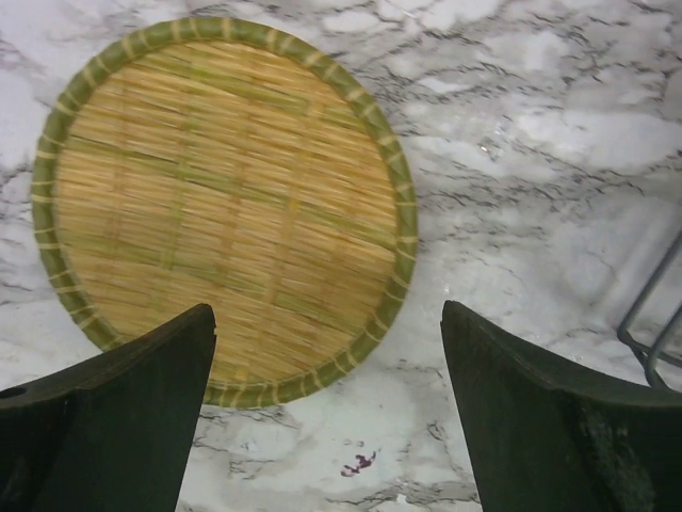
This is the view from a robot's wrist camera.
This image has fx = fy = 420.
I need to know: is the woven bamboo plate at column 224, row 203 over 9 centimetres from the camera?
Yes.
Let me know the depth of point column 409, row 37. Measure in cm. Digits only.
18.3
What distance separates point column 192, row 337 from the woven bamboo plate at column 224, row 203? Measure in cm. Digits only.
8.8
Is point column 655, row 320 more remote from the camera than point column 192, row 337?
Yes.
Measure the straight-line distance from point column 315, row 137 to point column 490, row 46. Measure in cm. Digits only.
8.6
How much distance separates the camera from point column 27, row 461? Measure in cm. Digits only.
6.2
